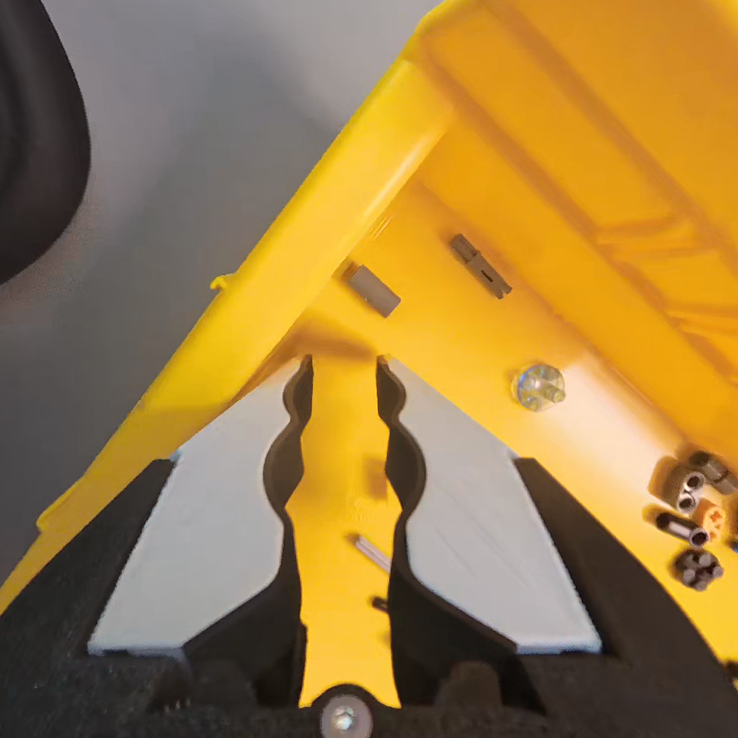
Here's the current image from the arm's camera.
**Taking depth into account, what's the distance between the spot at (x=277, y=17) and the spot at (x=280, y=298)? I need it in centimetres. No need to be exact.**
Roughly 9cm.

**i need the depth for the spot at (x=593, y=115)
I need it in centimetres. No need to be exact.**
Roughly 9cm.

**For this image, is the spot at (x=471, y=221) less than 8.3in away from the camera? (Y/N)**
Y.

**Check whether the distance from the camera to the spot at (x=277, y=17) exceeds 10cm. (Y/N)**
Y.

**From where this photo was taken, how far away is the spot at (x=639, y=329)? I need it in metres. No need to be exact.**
Roughly 0.13m.

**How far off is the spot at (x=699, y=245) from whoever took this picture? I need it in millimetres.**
Roughly 95mm.

